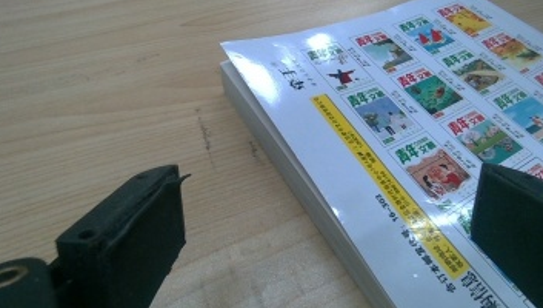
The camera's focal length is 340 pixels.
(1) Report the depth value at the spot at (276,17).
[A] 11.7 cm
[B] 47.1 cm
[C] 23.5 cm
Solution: [C]
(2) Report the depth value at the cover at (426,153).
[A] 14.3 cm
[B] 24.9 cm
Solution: [A]
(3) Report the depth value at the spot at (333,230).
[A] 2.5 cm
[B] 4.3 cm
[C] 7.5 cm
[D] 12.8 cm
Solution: [D]
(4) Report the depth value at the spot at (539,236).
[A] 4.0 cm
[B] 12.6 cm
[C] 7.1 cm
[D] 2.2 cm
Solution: [C]
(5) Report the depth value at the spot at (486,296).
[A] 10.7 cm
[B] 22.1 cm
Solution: [A]
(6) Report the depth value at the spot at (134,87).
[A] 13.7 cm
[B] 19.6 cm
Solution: [B]
